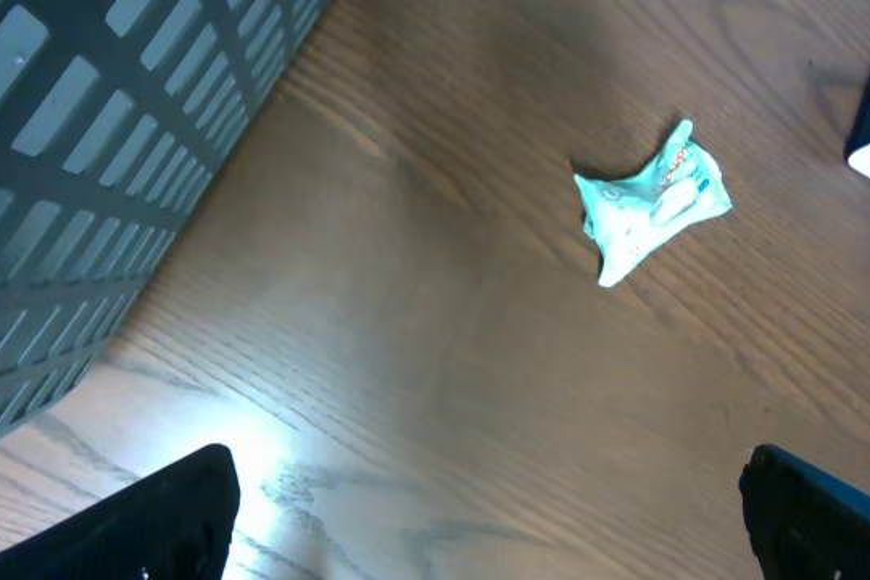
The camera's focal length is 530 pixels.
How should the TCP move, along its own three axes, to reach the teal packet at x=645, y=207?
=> right 111 mm, down 34 mm, forward 280 mm
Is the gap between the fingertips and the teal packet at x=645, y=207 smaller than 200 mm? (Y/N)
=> N
